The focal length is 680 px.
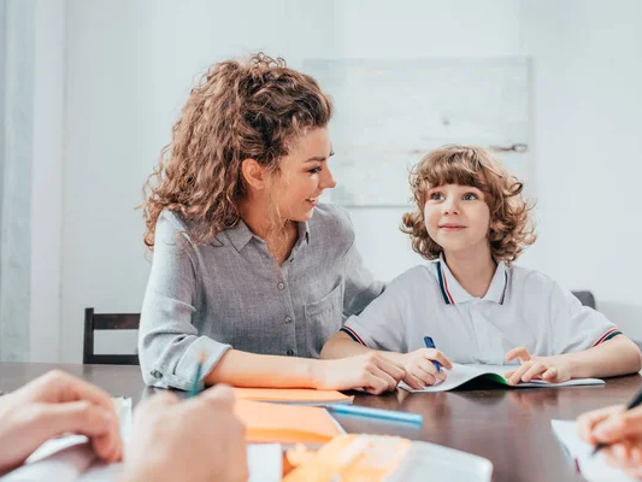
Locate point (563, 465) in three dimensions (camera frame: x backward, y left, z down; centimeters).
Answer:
(-64, -23, 21)

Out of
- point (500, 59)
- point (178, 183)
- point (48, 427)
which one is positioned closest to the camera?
point (48, 427)

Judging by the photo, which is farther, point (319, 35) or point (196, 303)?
point (319, 35)

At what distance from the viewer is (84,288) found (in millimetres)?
3770

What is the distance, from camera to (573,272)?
370 cm

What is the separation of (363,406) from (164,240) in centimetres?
54

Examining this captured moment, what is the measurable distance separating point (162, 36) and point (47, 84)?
674 millimetres

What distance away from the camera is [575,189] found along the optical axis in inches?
146

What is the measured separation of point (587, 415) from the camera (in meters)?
0.64

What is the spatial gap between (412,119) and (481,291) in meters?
2.36

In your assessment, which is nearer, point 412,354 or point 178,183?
point 412,354

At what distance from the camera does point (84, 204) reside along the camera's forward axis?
378 cm

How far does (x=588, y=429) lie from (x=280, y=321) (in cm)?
80

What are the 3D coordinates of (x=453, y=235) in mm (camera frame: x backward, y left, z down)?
(-1532, -297, -12)

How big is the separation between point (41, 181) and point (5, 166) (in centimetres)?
49

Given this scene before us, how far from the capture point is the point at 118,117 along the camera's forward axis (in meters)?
3.79

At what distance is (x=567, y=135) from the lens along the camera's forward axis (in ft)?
12.2

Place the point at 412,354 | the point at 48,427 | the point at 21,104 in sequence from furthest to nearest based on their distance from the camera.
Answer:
the point at 21,104 > the point at 412,354 > the point at 48,427

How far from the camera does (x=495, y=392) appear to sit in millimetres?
1040

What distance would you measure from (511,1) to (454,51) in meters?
0.41

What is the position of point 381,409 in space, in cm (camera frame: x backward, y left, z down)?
(-91, -8, 22)

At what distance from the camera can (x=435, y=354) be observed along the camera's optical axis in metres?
1.10

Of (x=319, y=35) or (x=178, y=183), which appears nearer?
(x=178, y=183)
